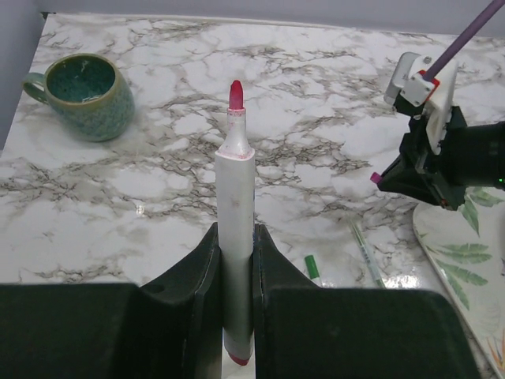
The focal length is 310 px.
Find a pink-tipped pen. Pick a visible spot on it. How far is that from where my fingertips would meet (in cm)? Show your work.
Where the fingertips would meet: pixel (241, 232), depth ≈ 14.9 cm
Pink-tipped pen: pixel (235, 174), depth ≈ 9.2 cm
Ahead = object depth − fingertip depth = 9.2 − 14.9 = -5.7 cm
Right of the fingertips ≈ 0.1 cm
Down from the fingertips ≈ -2.4 cm
Total distance = √(ahead² + right² + down²) = √((-5.7)² + 0.1² + (-2.4)²) = 6.2 cm
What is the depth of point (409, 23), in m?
0.65
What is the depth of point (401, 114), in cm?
54.5
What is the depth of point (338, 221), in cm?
44.3
